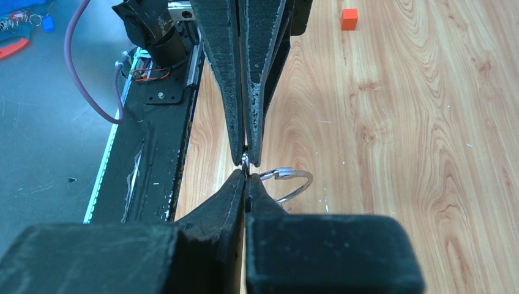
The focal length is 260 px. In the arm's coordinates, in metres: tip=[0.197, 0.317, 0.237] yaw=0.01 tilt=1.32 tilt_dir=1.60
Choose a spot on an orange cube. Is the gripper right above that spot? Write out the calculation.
Orange cube: pixel (350, 13)
Where the gripper would land: (246, 177)
Error right in the picture ≈ 0.154 m
Error up in the picture ≈ 0.358 m
Picture right, in the arm's axes = (cos(yaw), sin(yaw)) = (cos(0.01), sin(0.01)) = (1.000, 0.010)
Picture up, in the arm's axes = (-sin(yaw), cos(yaw)) = (-0.010, 1.000)
Move = error right × picture right + error up × picture up = 0.154 × (1.000, 0.010) + 0.358 × (-0.010, 1.000) = (0.150, 0.360) m
New position = tip + move = (0.197, 0.317) + (0.150, 0.360) = (0.347, 0.677) m
Distance to move = √(0.150² + 0.360²) = 0.390 m
Lined up (within 0.02 m)? 0.390 ≥ 0.02, so no
